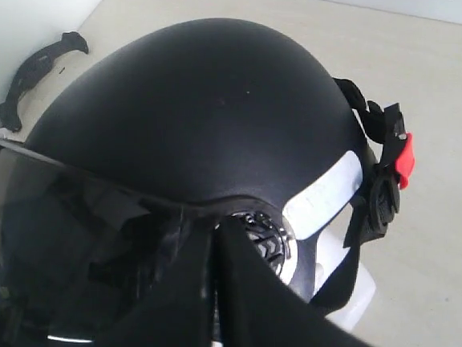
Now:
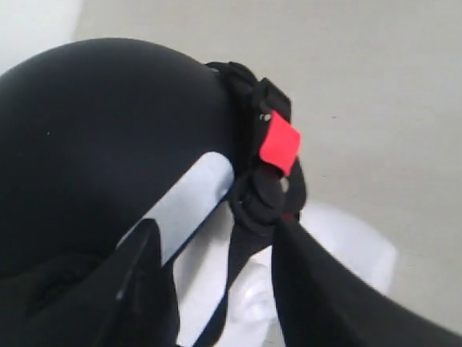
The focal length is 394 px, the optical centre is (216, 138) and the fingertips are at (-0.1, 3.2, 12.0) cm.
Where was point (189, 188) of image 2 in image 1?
[338, 175]
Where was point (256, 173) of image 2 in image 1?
[391, 180]
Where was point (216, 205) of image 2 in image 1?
[351, 196]
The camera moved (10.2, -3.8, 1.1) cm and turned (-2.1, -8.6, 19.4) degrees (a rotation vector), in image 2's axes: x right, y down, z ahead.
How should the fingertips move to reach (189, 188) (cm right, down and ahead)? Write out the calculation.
Same point in image 1: (338, 175)
Lens distortion: small
With the camera's turn undone = (338, 175) rotated by (2.1, 8.6, -19.4) degrees = (409, 107)
Shift in x = 409 − 189 = 220 px
Pixels from centre = 409 − 216 = 193 px
Depth = (focal length × move right − pixels from centre × move ahead) ÷ shift = (394 × 10.2 − 193 × 1.1) ÷ 220 = (4018.8 − 212.3) ÷ 220 = 3806.5 ÷ 220 = 17.3 cm
Right of the camera = (x − centre x) × depth ÷ focal length = (189 − 216) × 17.3 ÷ 394 = -1.2 cm
Down from the camera = (y − centre y) × depth ÷ focal length = (188 − 138) × 17.3 ÷ 394 = 2.2 cm
From the fingertips = (right, down, depth) − fingertips = (-1.2, 2.2, 17.3) − (-0.1, 3.2, 12.0) = (-1.1, -1.0, 5.3) cm
Would the fingertips close on that exact spot? no
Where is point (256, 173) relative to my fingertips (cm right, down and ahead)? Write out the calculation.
Same point in image 1: (391, 180)
Lens distortion: small
With the camera's turn undone = (391, 180) rotated by (2.1, 8.6, -19.4) degrees = (468, 93)
Shift in x = 468 − 256 = 212 px
Pixels from centre = 468 − 216 = 252 px
Depth = (focal length × move right − pixels from centre × move ahead) ÷ shift = (394 × 10.2 − 252 × 1.1) ÷ 212 = (4018.8 − 277.2) ÷ 212 = 3741.6 ÷ 212 = 17.6 cm
Right of the camera = (x − centre x) × depth ÷ focal length = (256 − 216) × 17.6 ÷ 394 = 1.8 cm
Down from the camera = (y − centre y) × depth ÷ focal length = (173 − 138) × 17.6 ÷ 394 = 1.6 cm
From the fingertips = (right, down, depth) − fingertips = (1.8, 1.6, 17.6) − (-0.1, 3.2, 12.0) = (1.9, -1.6, 5.6) cm
Would the fingertips close on that exact spot? no
